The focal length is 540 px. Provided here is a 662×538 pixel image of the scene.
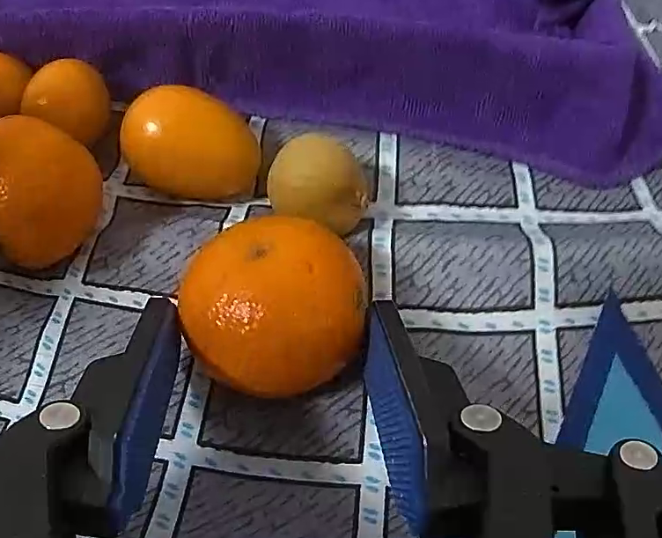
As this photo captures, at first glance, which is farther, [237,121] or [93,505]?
[237,121]

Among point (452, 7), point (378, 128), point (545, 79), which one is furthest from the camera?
point (452, 7)

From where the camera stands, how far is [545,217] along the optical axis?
5.94 inches

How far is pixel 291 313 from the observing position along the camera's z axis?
10.5 centimetres

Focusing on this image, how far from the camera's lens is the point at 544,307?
13.3 cm

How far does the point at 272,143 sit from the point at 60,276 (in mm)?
77

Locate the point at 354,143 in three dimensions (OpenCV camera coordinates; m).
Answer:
(0.007, -0.038, 0.165)

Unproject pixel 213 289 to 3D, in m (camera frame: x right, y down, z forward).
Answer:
(-0.024, 0.004, 0.109)

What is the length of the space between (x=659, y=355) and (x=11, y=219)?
17.0 centimetres

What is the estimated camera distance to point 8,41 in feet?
0.531

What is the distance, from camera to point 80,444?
0.235 feet

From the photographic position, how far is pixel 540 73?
14.6 centimetres

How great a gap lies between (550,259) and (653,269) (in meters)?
0.032

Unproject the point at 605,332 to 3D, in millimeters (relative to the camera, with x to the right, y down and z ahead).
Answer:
(71, 19, 128)

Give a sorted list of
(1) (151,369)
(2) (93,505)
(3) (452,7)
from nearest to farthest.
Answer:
(2) (93,505) → (1) (151,369) → (3) (452,7)

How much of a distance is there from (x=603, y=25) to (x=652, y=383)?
11.8 cm

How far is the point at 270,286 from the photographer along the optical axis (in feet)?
0.349

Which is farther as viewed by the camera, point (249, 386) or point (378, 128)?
point (378, 128)

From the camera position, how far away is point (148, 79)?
16.8 centimetres

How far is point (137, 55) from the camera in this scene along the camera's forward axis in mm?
162

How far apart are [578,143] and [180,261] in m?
0.124
